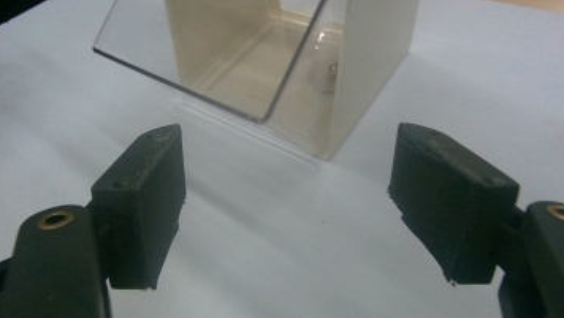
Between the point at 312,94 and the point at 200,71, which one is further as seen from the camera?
the point at 200,71

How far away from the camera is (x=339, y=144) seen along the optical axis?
22.5 centimetres

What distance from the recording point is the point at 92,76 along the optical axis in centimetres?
30.8

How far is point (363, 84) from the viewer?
219 mm

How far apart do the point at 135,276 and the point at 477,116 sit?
23.3cm

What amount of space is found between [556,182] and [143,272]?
0.723 ft

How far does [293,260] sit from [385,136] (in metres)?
0.10

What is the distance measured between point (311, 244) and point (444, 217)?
11.2 centimetres

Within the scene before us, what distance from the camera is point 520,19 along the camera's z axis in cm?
29.2

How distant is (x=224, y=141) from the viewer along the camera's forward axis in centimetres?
24.1

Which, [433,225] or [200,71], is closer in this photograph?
[433,225]

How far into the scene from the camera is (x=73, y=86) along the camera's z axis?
30.2 cm

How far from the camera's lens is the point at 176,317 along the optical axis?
17.2 cm

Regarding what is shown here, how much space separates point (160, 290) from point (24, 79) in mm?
273

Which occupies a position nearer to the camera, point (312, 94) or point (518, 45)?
point (312, 94)

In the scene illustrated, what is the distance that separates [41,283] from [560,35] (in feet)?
1.17

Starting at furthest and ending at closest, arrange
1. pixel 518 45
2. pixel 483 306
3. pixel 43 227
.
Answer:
pixel 518 45 > pixel 483 306 > pixel 43 227

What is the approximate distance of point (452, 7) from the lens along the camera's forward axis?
0.31 meters

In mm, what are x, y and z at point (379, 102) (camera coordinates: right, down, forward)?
(69, -41, 249)

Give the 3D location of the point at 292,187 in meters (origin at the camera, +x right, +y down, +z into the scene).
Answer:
(0.006, 0.017, 0.212)

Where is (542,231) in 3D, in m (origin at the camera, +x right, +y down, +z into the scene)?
(0.047, 0.013, 0.065)

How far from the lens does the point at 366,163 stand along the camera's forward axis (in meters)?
0.22

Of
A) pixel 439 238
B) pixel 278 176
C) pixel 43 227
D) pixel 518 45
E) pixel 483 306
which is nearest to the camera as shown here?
pixel 43 227
